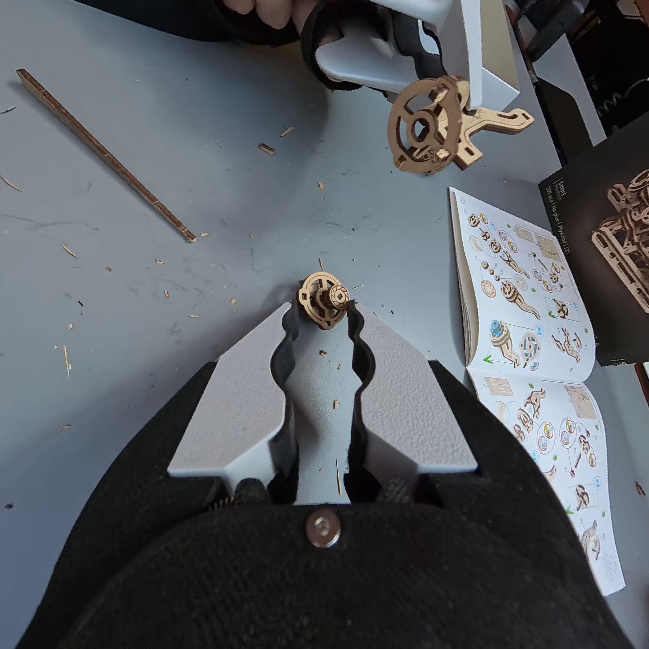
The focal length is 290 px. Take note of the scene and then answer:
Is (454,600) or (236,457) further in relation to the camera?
(236,457)

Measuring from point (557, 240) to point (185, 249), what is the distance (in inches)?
13.64

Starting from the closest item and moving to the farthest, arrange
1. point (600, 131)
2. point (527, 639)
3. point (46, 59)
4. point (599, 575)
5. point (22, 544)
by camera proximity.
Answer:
point (527, 639)
point (22, 544)
point (46, 59)
point (599, 575)
point (600, 131)

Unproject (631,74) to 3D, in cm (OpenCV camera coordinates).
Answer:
(126.2, -102.9, 117.7)

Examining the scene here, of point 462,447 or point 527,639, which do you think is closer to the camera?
point 527,639

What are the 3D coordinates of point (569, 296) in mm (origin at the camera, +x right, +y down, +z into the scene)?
(219, -25, 254)

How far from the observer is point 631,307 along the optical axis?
0.794 feet

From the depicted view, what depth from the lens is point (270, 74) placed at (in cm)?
19.4

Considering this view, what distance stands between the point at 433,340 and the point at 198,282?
14.9 cm

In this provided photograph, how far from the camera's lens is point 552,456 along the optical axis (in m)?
0.202

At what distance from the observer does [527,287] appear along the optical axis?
9.18 inches

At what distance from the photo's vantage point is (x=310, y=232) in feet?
0.575

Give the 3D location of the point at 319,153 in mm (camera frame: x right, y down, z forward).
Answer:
(-3, -115, 194)

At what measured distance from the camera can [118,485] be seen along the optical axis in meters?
0.060

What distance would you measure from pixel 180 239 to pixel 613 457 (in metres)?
0.373

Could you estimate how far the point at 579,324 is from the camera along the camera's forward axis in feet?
0.802

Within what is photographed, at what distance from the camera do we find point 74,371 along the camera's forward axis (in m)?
0.113

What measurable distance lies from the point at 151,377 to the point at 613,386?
38.4 cm

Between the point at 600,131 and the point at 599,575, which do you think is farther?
the point at 600,131

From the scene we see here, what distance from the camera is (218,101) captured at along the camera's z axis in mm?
172

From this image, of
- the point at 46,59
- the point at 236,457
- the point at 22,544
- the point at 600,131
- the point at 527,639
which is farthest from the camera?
the point at 600,131

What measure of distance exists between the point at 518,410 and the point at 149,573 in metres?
0.226

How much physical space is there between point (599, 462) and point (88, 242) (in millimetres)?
366
